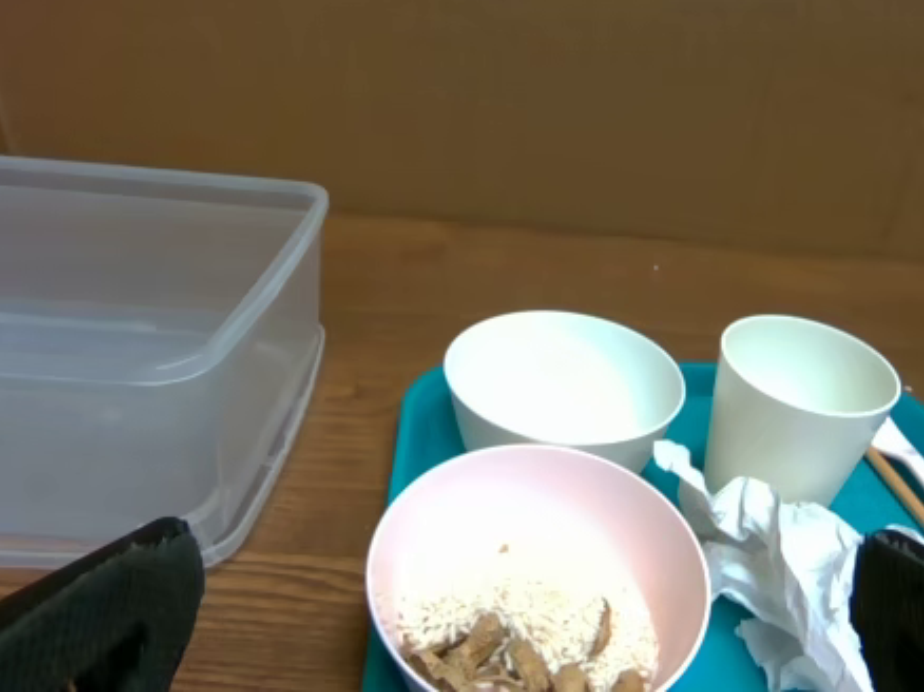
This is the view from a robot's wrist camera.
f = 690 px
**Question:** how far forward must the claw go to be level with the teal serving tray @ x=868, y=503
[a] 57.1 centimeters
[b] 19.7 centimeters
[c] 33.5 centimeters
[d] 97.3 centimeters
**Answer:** [b]

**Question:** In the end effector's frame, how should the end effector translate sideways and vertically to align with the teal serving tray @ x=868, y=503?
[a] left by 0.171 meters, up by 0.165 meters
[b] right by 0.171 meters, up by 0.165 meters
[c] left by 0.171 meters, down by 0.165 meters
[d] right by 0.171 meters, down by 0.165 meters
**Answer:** [d]

